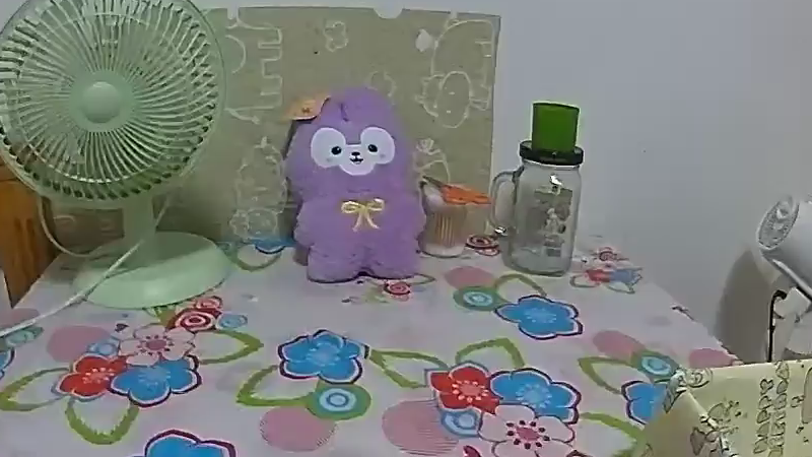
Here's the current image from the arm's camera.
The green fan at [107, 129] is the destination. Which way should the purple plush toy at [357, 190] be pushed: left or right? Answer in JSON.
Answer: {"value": "left"}
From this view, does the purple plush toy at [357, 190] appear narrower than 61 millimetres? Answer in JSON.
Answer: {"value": false}
